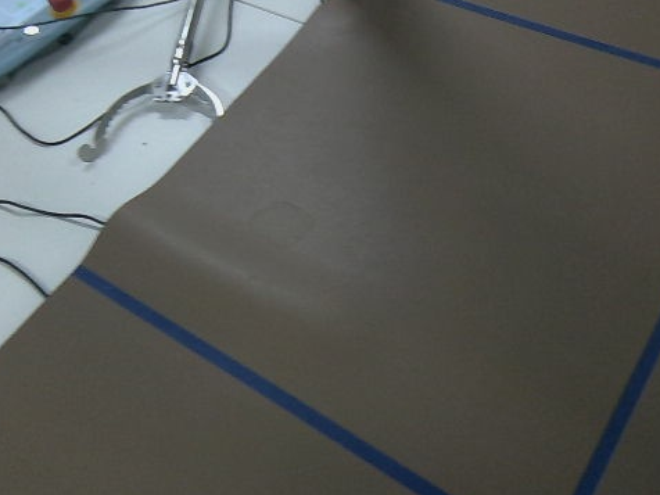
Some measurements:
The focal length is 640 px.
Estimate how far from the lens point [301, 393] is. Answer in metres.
The depth is 0.432 metres.

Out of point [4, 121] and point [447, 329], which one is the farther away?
Point [4, 121] is the farther one.

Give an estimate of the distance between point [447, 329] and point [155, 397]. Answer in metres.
About 0.206 metres apart.

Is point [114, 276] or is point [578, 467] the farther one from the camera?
Point [114, 276] is further away.

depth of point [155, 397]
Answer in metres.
0.446 metres, roughly.

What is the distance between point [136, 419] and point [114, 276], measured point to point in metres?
About 0.119 metres, straight-line.

